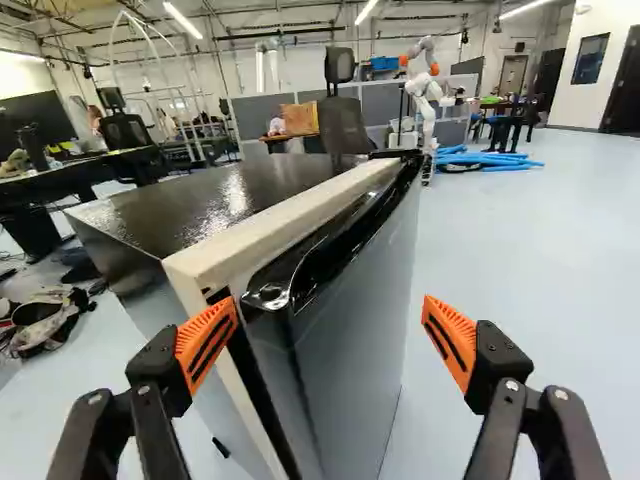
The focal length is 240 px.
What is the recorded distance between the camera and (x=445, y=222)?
6.525ft

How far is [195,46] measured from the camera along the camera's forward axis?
5760mm

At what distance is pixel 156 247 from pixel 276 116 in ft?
11.04

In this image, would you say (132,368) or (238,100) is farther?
(238,100)

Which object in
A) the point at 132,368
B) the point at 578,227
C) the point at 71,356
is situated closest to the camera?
the point at 132,368

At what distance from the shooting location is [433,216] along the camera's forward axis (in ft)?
6.96

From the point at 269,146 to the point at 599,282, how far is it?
3.15 m

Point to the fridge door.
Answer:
(351,336)

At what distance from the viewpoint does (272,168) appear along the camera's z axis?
46.4cm

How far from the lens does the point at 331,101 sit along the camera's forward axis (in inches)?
58.56

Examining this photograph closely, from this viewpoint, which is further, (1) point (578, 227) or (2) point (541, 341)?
(1) point (578, 227)

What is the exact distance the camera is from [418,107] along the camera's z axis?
110.33 inches

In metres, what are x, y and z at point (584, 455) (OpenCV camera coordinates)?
(0.088, 0.071, 0.077)

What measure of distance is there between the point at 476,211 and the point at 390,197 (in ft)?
7.13

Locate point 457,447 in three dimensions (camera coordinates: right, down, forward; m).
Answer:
(0.371, 0.574, 0.679)

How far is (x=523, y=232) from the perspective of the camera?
1.73 metres

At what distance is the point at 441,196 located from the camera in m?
2.56

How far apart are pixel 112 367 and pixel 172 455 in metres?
1.40
